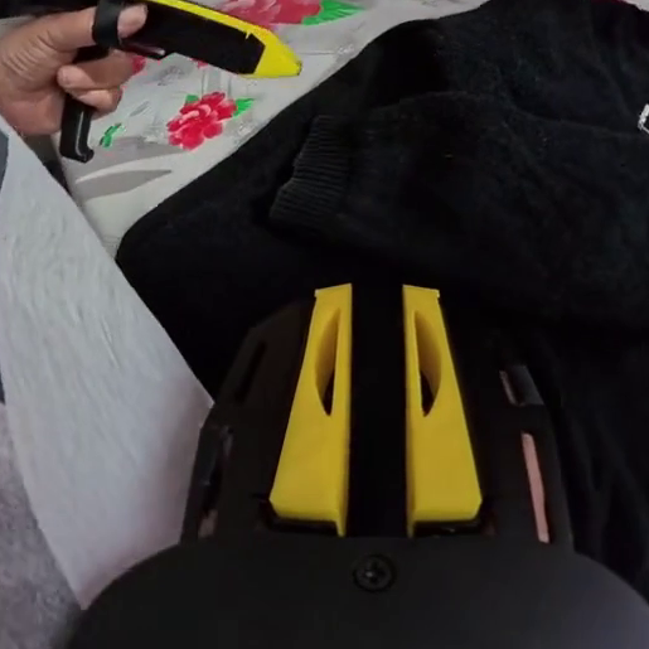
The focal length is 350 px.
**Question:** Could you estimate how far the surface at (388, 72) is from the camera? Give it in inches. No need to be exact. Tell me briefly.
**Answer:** The surface at (388, 72) appears at a camera distance of 11 inches.

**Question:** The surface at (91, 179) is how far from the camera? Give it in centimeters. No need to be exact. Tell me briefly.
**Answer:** From where the picture was taken, the surface at (91, 179) is about 36 centimeters away.

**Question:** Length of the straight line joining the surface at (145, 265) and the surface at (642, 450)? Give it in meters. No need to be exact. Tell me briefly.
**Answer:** The distance from the surface at (145, 265) to the surface at (642, 450) is 0.40 meters.

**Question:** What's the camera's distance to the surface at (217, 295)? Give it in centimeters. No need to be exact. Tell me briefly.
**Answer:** The camera is separated from the surface at (217, 295) by 26 centimeters.

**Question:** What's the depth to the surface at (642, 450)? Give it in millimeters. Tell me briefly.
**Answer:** Measured from the camera, the surface at (642, 450) is 168 millimeters away.

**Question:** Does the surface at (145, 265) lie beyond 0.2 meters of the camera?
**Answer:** yes

